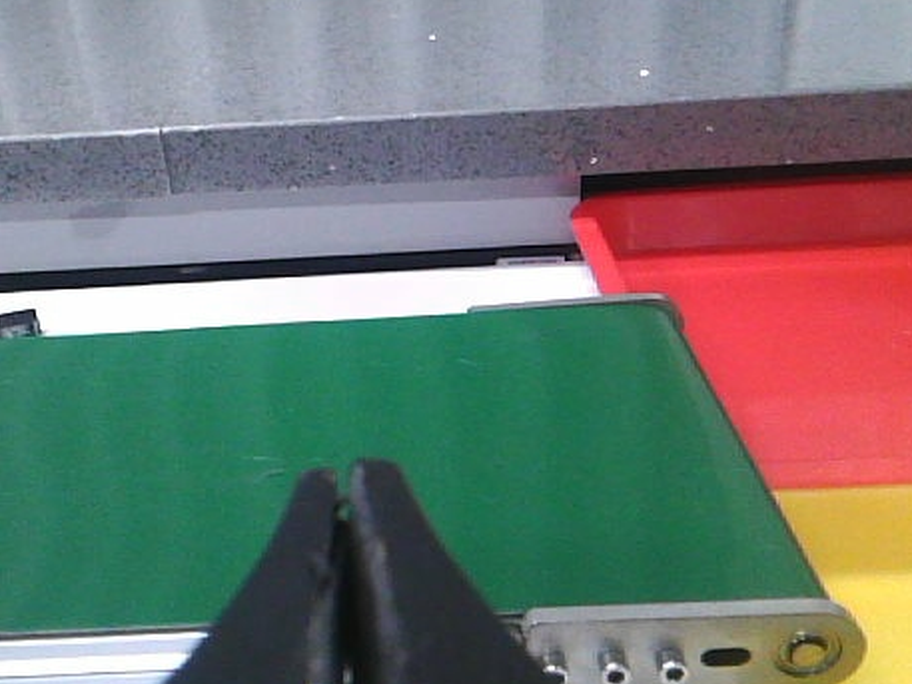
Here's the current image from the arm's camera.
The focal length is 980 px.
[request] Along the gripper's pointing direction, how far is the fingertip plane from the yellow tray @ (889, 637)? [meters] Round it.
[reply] 0.15 m
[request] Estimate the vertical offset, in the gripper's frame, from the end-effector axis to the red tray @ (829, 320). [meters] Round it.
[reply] 0.12 m down
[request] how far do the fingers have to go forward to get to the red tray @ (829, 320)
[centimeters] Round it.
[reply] 34 cm
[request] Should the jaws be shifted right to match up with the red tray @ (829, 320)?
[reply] Yes
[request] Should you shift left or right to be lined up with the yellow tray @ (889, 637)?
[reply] Right
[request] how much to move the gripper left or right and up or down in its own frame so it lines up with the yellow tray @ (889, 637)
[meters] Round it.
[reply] 0.17 m right, then 0.14 m down
